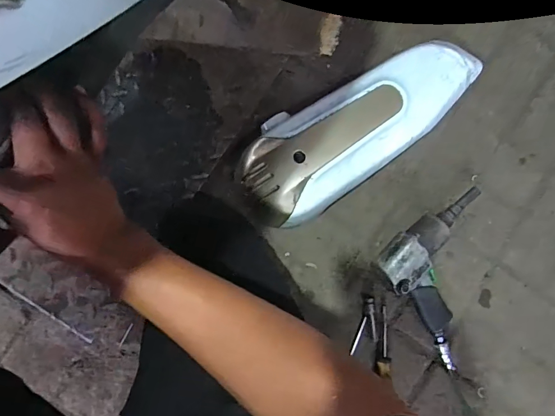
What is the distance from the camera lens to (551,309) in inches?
28.79

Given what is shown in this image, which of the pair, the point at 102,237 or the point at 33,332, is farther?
the point at 33,332

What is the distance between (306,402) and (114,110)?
61.7 cm

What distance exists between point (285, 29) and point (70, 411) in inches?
29.67

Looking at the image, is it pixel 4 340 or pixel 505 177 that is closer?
pixel 4 340

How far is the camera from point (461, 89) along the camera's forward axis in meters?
0.732

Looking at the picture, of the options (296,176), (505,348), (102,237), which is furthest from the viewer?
(505,348)

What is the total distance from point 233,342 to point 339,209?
1.527 ft

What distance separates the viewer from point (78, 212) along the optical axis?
1.075ft

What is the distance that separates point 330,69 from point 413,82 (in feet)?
0.499

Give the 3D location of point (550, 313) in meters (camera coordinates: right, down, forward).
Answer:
(0.493, 0.190, 0.728)

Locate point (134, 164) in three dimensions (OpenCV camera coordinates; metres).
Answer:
(-0.257, -0.078, 0.711)

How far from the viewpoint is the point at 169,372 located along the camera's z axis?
1.455 feet

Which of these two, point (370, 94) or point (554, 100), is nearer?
point (370, 94)

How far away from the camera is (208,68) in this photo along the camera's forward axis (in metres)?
0.723

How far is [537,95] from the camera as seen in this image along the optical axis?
75.8 centimetres

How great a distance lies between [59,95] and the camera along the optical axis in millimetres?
305

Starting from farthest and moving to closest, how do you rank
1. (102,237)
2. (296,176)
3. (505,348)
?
(505,348) → (296,176) → (102,237)

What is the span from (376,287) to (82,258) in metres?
0.531

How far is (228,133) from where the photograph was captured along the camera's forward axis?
0.733 m

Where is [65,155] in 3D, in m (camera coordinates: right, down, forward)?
(-0.168, -0.042, 0.314)

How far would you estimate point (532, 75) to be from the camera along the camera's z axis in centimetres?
76.2

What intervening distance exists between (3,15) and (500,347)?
0.839m
